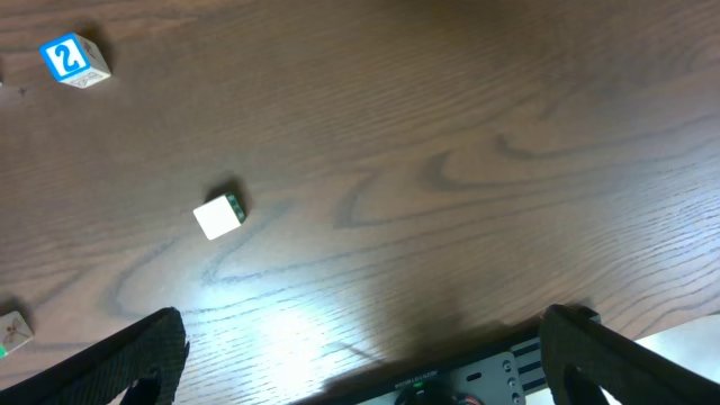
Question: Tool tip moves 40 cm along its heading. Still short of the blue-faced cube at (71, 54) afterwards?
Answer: No

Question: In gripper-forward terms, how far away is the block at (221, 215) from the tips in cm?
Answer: 20.7

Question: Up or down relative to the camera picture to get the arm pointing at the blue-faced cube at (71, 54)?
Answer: up

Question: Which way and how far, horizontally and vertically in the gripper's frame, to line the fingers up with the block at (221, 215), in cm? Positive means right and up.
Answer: [-11.8, -7.0]

